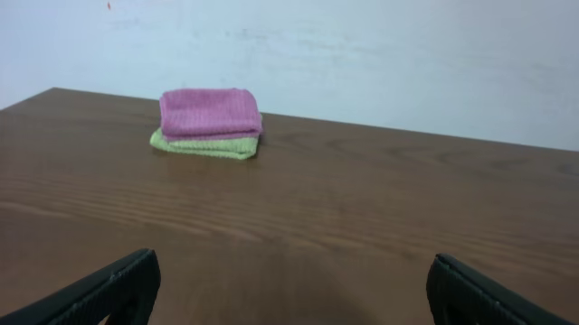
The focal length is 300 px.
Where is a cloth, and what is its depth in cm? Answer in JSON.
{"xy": [230, 148], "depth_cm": 46.1}
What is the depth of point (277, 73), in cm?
62.6
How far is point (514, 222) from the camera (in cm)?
40.7
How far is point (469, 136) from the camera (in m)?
0.646
